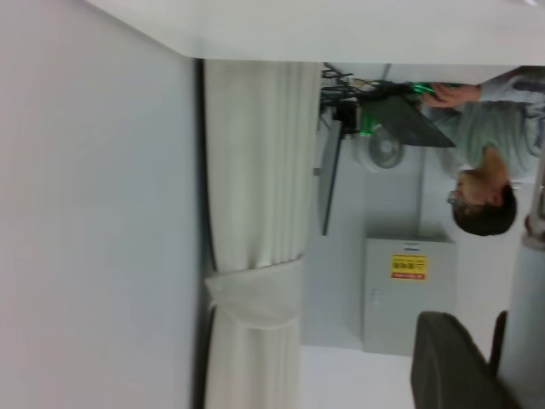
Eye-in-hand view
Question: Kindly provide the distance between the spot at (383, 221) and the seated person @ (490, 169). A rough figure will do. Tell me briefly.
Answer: ~1.4 m

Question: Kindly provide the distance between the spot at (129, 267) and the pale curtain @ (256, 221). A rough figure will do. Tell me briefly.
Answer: ~0.3 m

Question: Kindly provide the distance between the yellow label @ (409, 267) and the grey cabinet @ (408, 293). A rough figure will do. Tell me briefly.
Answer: ~0.2 m

